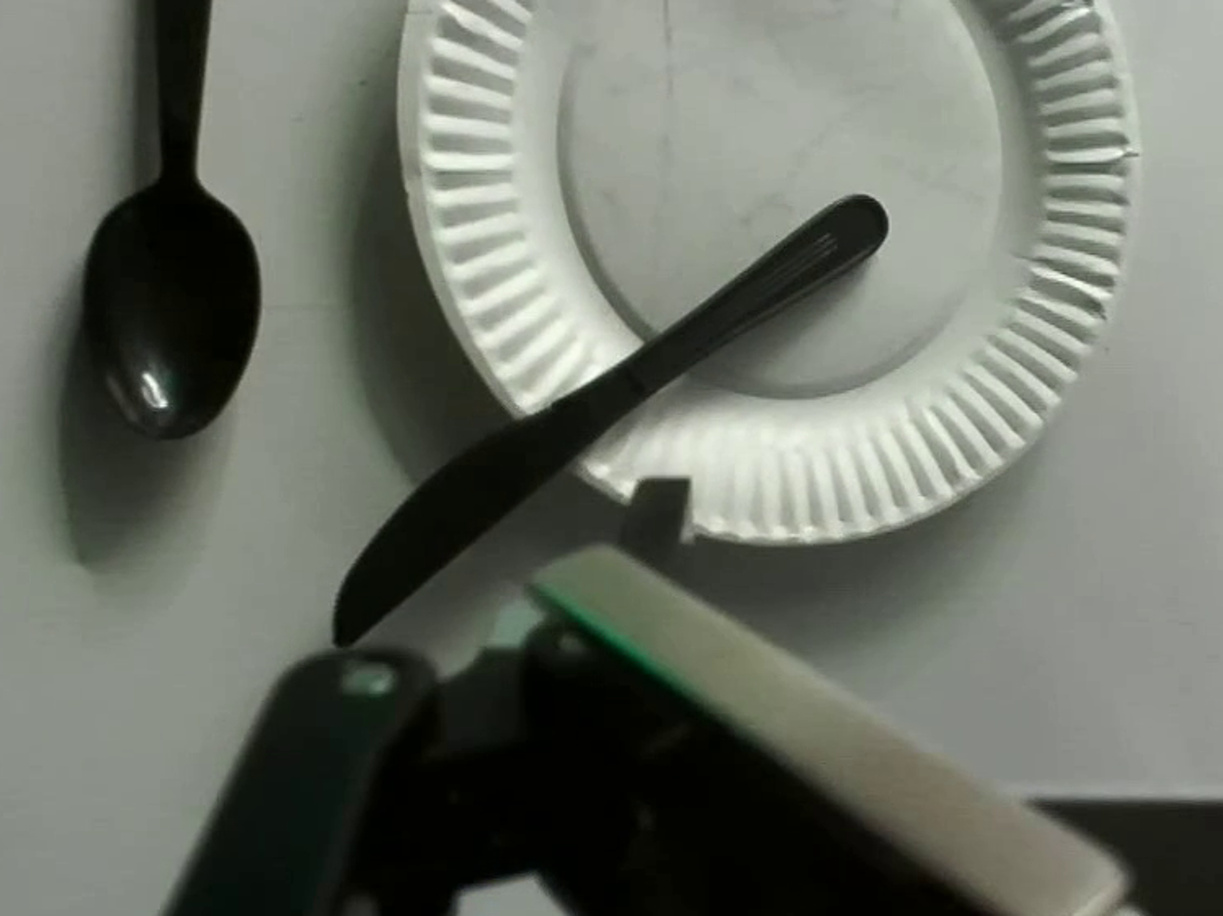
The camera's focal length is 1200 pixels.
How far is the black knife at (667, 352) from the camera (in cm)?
31.8
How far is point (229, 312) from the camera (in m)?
0.273
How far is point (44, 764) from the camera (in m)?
0.272
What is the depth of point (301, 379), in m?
0.290
